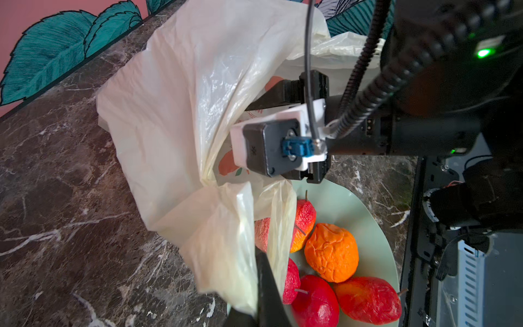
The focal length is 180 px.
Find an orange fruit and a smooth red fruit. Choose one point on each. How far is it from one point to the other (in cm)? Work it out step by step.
Orange fruit: pixel (331, 248), depth: about 23.6 cm
Smooth red fruit: pixel (315, 305), depth: about 21.7 cm
Gap in the image plane: about 6.2 cm
Depth gap = 23.6 - 21.7 = 1.9 cm
Total distance = sqrt(gap in the image plane^2 + depth gap^2) = sqrt(6.2^2 + 1.9^2) = 6.5 cm
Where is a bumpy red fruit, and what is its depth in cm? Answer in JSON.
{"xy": [293, 283], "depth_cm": 22.5}
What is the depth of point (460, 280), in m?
0.303
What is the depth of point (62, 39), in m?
0.371
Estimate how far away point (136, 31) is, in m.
0.437
